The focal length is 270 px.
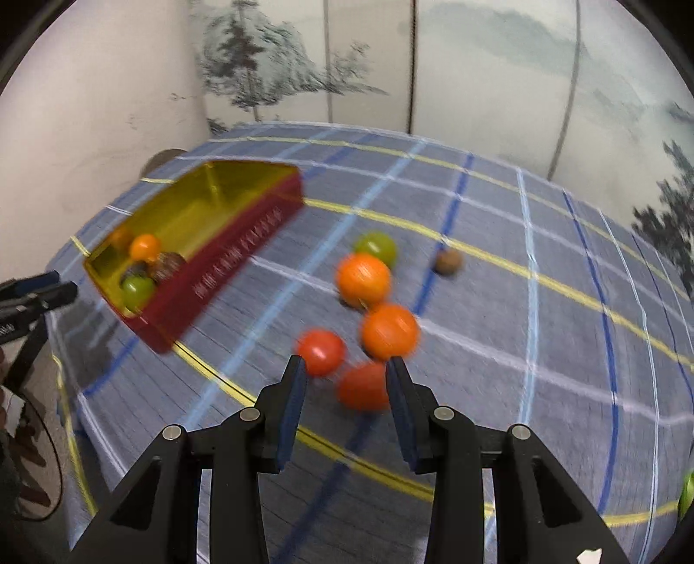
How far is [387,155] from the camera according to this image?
41.2 cm

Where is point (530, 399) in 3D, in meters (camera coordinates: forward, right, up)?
(0.147, 0.134, -0.076)

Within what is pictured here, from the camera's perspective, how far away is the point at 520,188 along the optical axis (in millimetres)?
355

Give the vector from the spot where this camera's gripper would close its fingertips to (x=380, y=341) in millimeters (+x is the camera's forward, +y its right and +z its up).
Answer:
(29, 20, 8)

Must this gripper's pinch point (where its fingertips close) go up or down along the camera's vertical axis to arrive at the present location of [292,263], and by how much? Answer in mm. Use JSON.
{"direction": "up", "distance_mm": 64}

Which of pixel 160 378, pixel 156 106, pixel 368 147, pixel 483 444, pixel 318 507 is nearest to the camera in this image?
pixel 483 444

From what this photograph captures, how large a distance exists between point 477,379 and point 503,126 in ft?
2.675

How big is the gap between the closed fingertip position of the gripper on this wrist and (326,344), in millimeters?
30

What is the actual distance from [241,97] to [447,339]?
166.0cm

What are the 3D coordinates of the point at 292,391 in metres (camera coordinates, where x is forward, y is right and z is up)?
(0.091, -0.019, -0.035)

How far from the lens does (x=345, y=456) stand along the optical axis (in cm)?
13.5

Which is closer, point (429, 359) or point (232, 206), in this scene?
point (429, 359)

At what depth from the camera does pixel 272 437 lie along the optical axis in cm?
6.9

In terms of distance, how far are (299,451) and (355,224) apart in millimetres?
222

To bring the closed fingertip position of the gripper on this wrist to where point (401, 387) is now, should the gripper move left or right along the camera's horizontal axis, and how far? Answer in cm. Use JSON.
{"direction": "right", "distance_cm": 1.9}

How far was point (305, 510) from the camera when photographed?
11.3 centimetres

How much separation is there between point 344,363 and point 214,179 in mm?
334

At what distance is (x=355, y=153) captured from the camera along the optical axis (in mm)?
416

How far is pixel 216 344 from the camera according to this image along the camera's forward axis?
187 millimetres

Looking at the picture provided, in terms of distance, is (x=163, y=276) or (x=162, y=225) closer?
(x=163, y=276)

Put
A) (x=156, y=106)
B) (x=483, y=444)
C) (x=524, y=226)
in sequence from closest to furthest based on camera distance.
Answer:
(x=483, y=444) < (x=524, y=226) < (x=156, y=106)

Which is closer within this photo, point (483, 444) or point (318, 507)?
point (483, 444)

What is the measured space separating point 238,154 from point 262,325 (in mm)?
431

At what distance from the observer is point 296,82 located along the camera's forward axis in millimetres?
974

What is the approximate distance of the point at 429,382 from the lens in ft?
0.539

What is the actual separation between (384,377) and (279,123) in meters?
0.720

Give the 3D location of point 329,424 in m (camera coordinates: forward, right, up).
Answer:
(0.148, -0.009, -0.079)
